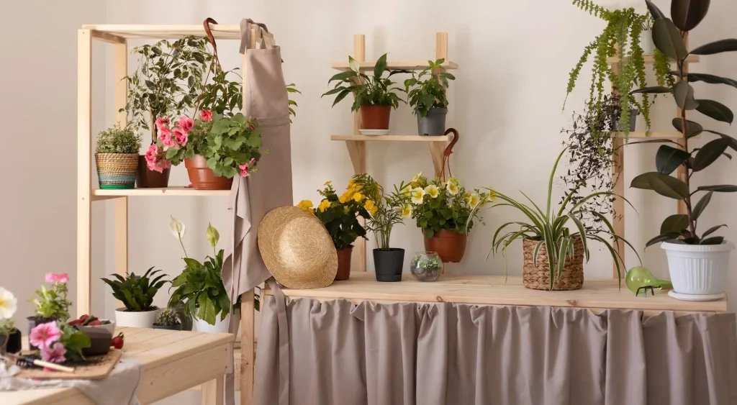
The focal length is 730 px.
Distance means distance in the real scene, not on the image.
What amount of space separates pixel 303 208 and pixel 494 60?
1020mm

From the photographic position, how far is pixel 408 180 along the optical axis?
10.3 feet

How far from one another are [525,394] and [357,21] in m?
1.72

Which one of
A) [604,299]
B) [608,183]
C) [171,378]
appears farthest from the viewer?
[608,183]

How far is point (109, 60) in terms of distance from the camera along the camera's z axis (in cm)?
350

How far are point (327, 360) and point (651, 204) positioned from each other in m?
1.42

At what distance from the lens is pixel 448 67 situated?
9.50ft

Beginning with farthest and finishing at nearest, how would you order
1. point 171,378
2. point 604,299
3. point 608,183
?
point 608,183
point 604,299
point 171,378

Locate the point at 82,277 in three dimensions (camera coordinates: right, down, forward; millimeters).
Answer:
(-1014, 265, 2602)

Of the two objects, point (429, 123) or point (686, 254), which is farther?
point (429, 123)

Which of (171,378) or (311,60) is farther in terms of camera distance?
(311,60)

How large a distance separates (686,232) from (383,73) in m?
1.32

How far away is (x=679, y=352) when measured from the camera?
2205mm

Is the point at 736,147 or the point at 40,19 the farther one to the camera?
the point at 40,19

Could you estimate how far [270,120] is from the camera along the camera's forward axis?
258 cm

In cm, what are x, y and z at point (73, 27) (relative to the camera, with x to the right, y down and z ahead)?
(-129, -77, 322)

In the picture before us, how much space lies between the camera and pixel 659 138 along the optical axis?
2.73m

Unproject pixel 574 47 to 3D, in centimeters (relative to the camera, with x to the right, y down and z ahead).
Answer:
(83, -63, 295)

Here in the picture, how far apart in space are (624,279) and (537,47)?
0.99 metres

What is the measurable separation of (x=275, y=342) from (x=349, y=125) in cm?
108

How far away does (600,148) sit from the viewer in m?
2.53

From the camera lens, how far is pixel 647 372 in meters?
2.25

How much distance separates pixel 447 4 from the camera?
309 centimetres
